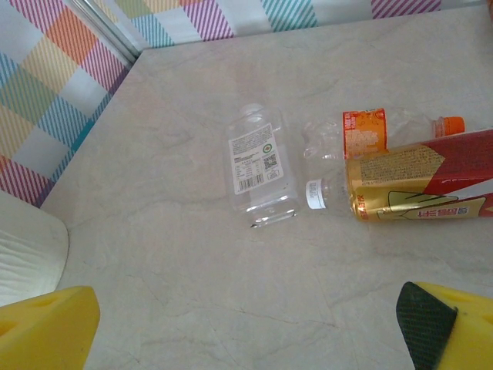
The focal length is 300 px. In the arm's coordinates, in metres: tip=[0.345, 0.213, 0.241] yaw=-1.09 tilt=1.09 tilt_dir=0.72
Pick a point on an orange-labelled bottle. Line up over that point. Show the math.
Orange-labelled bottle: pixel (366, 133)
Where the gripper would land: (354, 352)
Gap right in the image ≈ 0.056 m
Gap up in the image ≈ 0.188 m
Image right, in the arm's axes = (cos(yaw), sin(yaw)) = (cos(-1.09), sin(-1.09)) = (0.462, -0.887)
Image up, in the arm's axes = (-sin(yaw), cos(yaw)) = (0.887, 0.462)
Move = gap right × image right + gap up × image up = 0.056 × (0.462, -0.887) + 0.188 × (0.887, 0.462) = (0.193, 0.037) m
New position = tip + move = (0.345, 0.213) + (0.193, 0.037) = (0.538, 0.250) m
Distance to move = √(0.193² + 0.037²) = 0.197 m
Lined up already (within 0.02 m)? 0.197 ≥ 0.02, so no
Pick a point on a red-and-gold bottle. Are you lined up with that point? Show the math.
Red-and-gold bottle: pixel (420, 186)
Where the gripper would land: (354, 352)
Gap right in the image ≈ 0.084 m
Gap up in the image ≈ 0.113 m
Image right, in the arm's axes = (cos(yaw), sin(yaw)) = (cos(-1.09), sin(-1.09)) = (0.462, -0.887)
Image up, in the arm's axes = (-sin(yaw), cos(yaw)) = (0.887, 0.462)
Move = gap right × image right + gap up × image up = 0.084 × (0.462, -0.887) + 0.113 × (0.887, 0.462) = (0.139, -0.022) m
New position = tip + move = (0.345, 0.213) + (0.139, -0.022) = (0.484, 0.191) m
Distance to move = √(0.139² + (-0.022)²) = 0.141 m
Lined up (within 0.02 m)? 0.141 ≥ 0.02, so no
